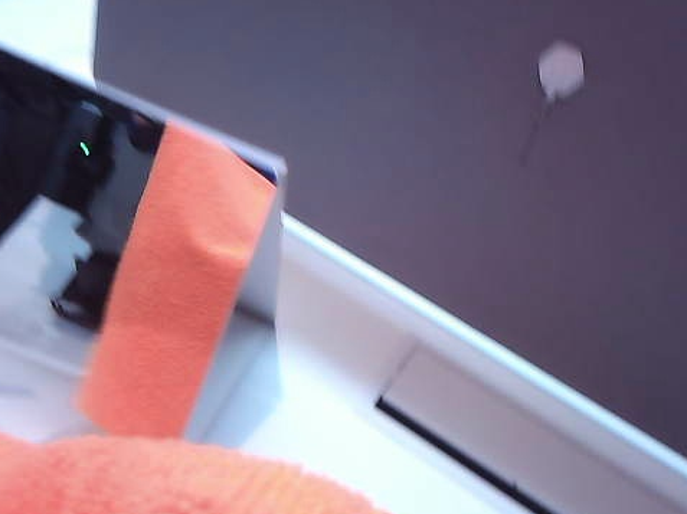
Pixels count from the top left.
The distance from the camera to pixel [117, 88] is 0.657 m.
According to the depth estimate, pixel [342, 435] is 0.475 m from the camera.
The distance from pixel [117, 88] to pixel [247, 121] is 0.152 m.
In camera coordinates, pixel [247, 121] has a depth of 0.601 m.
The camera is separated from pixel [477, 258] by 0.547 m.
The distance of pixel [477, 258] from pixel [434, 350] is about 0.093 m.
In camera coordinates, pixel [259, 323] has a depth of 0.538 m.
